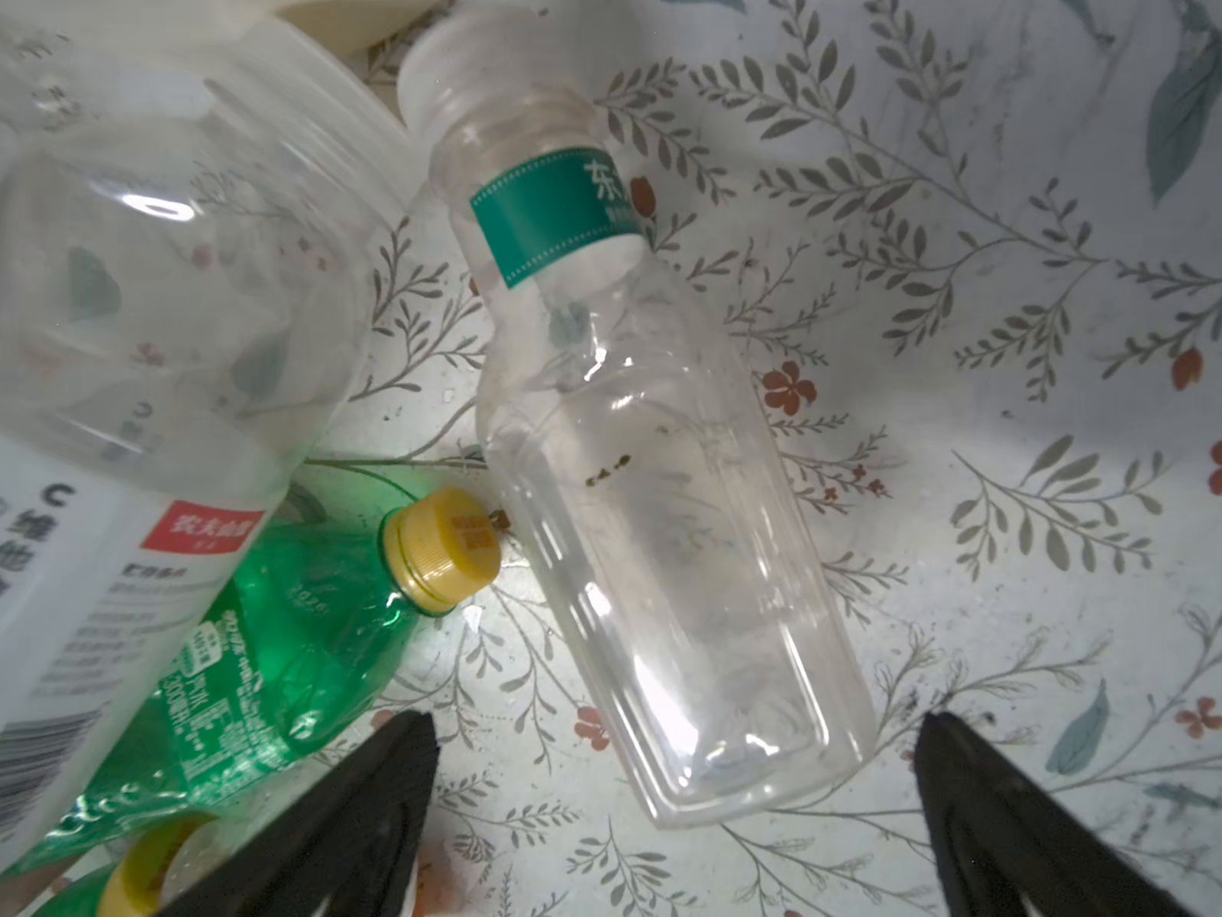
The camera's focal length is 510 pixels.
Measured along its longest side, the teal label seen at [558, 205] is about 0.03 m.
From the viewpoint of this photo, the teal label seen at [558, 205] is 0.11 m away.
